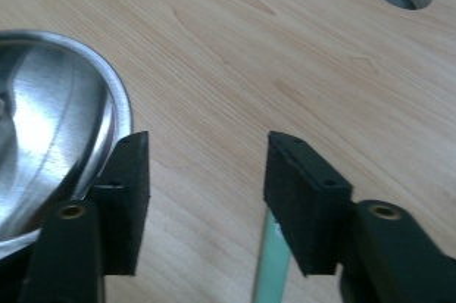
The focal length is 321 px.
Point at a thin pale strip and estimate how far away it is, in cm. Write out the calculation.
Position in the image: (268, 265)
Opposite edges: (257, 260), (288, 266)
Span in pixels = sqrt((288 - 257)**2 + (266 - 260)**2) = 32 px
Real span ~ 1.5 cm
Distance from the camera = focal length * real span / span in pixels = 321 * 1.5 / 32 = 15.0 cm
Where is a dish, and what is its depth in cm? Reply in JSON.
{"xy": [38, 143], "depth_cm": 17.9}
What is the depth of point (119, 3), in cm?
23.3
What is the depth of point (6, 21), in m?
0.22
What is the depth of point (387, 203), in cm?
7.1
